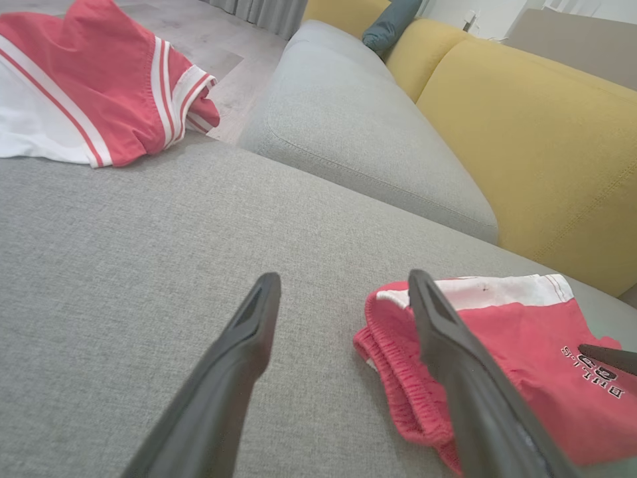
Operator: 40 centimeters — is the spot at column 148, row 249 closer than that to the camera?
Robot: yes
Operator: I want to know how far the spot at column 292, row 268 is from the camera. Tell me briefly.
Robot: The depth is 24.6 centimeters.
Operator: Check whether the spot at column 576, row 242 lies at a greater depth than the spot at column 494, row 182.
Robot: no
